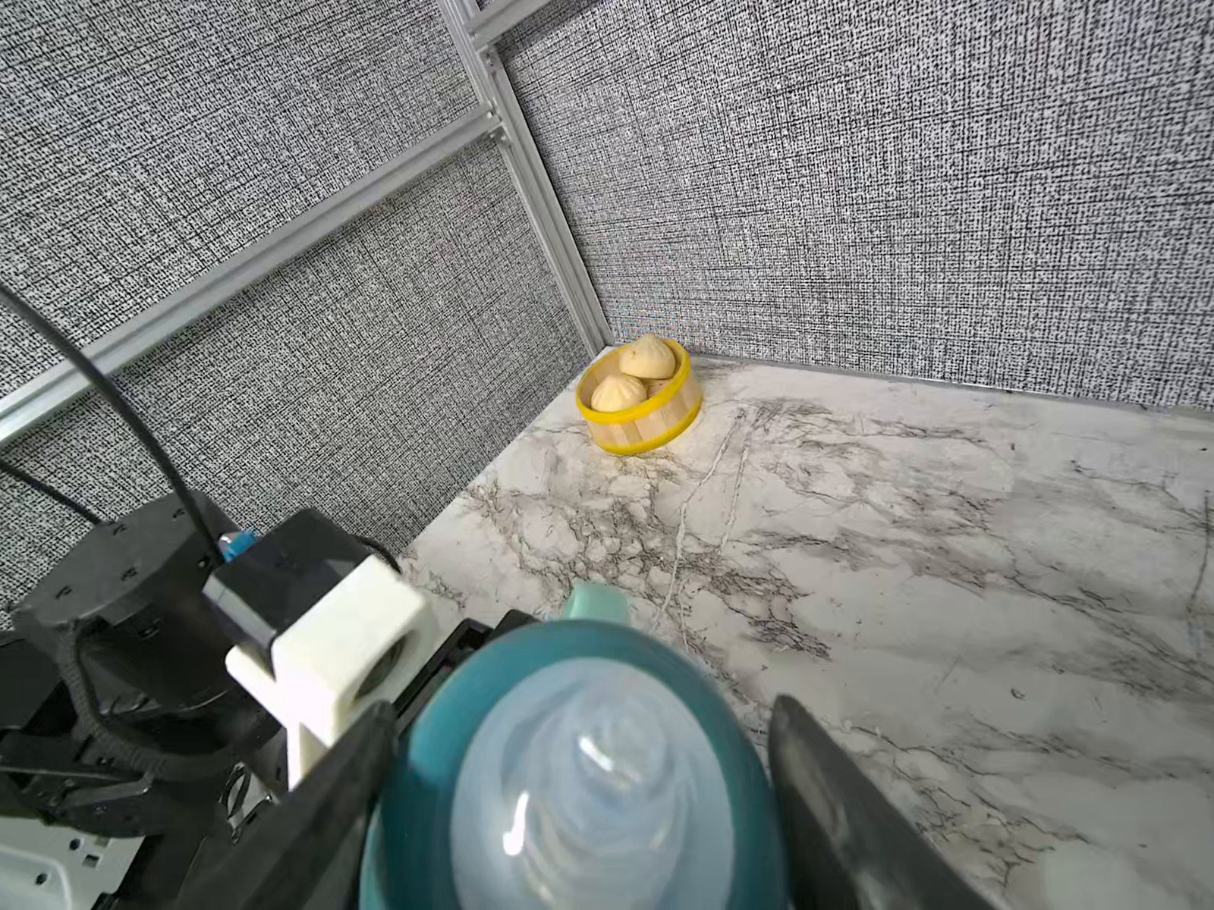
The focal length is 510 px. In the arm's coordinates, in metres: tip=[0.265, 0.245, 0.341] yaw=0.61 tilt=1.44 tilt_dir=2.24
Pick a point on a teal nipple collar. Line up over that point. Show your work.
Teal nipple collar: at (418, 788)
Where the gripper would land: (587, 732)
Gap right in the picture ≈ -0.018 m
Gap up in the picture ≈ -0.015 m
Picture right, in the arm's axes = (cos(yaw), sin(yaw)) = (cos(0.61), sin(0.61)) = (0.820, 0.573)
Picture up, in the arm's axes = (-sin(yaw), cos(yaw)) = (-0.573, 0.820)
Move = gap right × picture right + gap up × picture up = -0.018 × (0.820, 0.573) + (-0.015) × (-0.573, 0.820) = (-0.006, -0.023) m
New position = tip + move = (0.265, 0.245) + (-0.006, -0.023) = (0.259, 0.222) m
Length of the move = √((-0.006)² + (-0.023)²) = 0.024 m
Lined up to begin with (within 0.02 m)? 0.024 ≥ 0.02, so no
